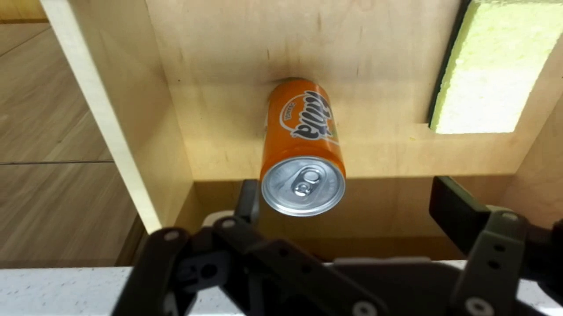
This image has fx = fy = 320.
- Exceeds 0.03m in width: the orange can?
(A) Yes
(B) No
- A
